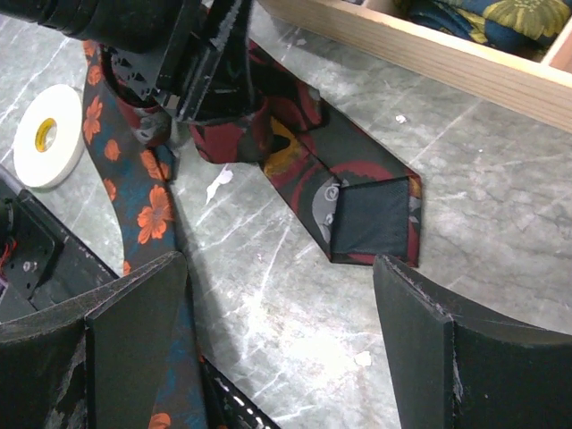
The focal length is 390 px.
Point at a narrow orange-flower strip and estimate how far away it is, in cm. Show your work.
Pixel: (156, 214)
Opposite edges: (142, 243), (167, 194)
Apparent size = sqrt((167 - 142)^2 + (243 - 194)^2) = 55 px
Real size ≈ 4.7 cm
Depth = focal length * real size / apparent size = 390 * 4.7 / 55 = 33.3 cm
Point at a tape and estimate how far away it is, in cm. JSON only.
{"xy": [48, 147], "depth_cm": 44.3}
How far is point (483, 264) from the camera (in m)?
0.225
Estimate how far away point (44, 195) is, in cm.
43.2
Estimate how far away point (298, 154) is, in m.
0.288
